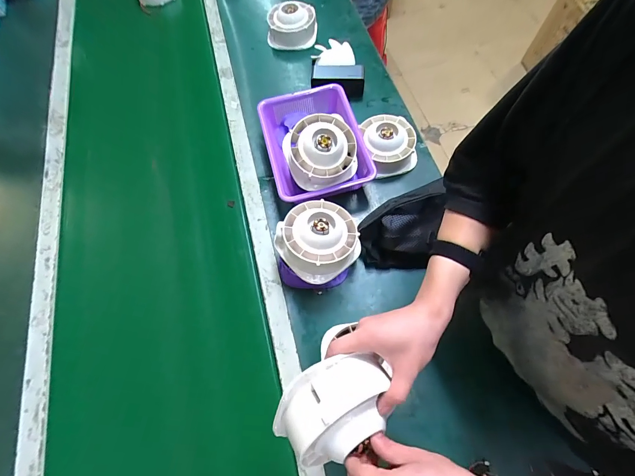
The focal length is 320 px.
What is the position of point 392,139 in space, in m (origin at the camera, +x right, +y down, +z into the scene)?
(0.157, -0.207, 0.666)

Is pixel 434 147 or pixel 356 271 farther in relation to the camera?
pixel 434 147

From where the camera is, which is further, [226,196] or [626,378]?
[226,196]

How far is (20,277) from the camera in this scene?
651 millimetres

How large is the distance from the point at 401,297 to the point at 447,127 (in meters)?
1.335

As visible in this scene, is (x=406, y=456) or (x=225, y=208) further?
(x=225, y=208)

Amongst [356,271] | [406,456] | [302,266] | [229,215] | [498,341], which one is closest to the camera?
[406,456]

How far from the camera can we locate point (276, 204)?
69.1 cm

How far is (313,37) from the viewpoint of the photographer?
918mm

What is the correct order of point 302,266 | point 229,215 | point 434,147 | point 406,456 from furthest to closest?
1. point 434,147
2. point 229,215
3. point 302,266
4. point 406,456

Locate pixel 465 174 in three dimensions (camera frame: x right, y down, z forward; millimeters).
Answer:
(177, -75, 378)

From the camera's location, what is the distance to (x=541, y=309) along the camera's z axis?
31.8cm

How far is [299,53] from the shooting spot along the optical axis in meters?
0.890

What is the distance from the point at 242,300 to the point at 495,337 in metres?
0.520

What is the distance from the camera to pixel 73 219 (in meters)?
0.682

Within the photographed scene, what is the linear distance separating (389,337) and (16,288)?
0.752 meters

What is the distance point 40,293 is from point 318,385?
0.627m

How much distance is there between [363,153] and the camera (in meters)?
0.646

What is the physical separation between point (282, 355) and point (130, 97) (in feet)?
2.490

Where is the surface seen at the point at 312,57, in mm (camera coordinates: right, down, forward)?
(-14, -477, 836)

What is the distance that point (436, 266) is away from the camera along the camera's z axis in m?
0.367

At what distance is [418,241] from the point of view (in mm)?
588

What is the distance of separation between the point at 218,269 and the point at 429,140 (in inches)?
51.87
